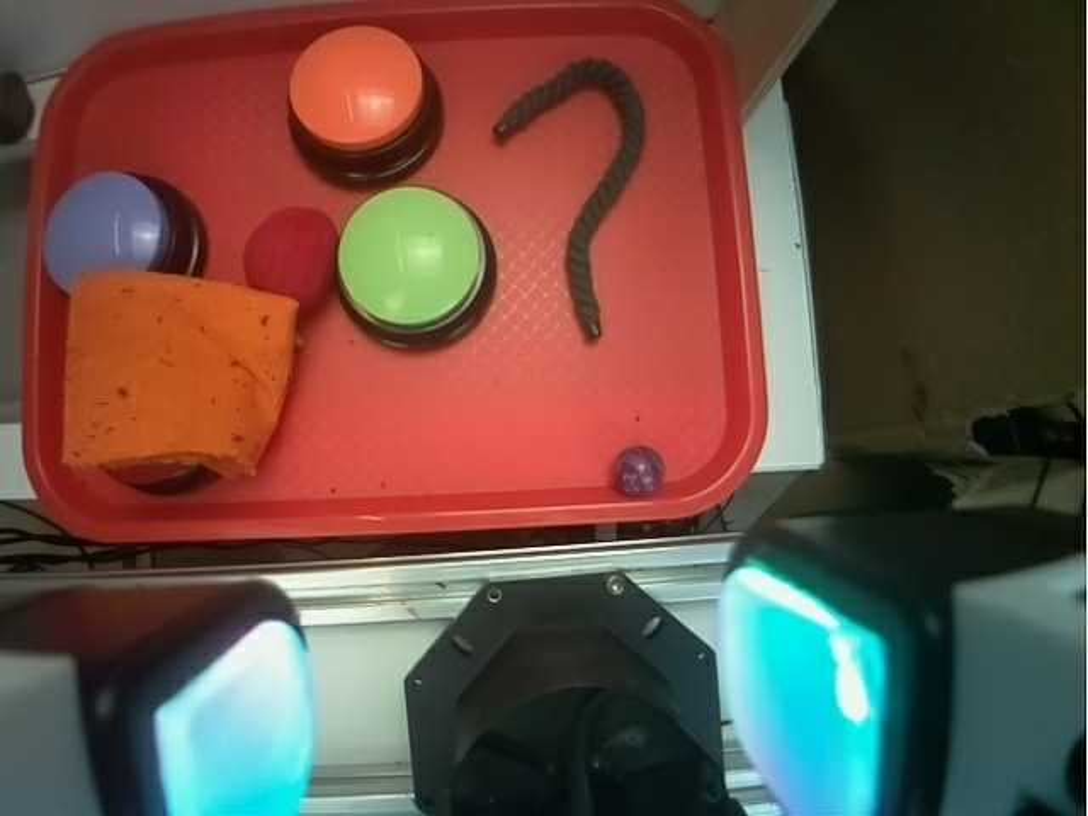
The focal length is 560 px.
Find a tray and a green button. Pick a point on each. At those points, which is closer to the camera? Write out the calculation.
Tray: at (697, 340), depth: about 31.6 cm
Green button: at (412, 260), depth: about 28.5 cm
Comparison: 28.5 < 31.6
Closer to the camera: green button
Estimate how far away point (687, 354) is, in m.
0.315
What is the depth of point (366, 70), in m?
0.290
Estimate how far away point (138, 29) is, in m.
0.309
